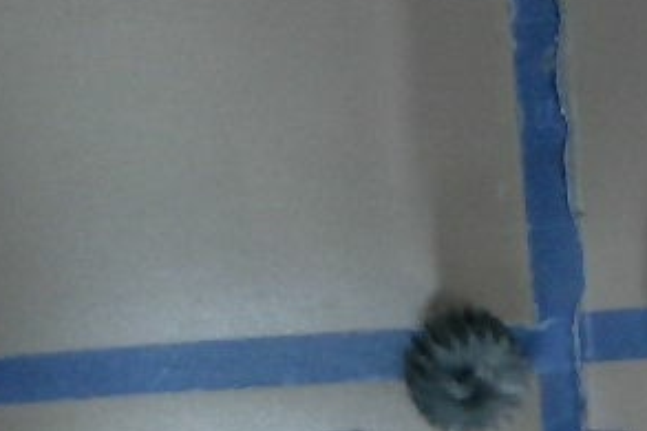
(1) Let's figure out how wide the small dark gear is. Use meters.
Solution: 0.023
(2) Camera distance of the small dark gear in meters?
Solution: 0.191
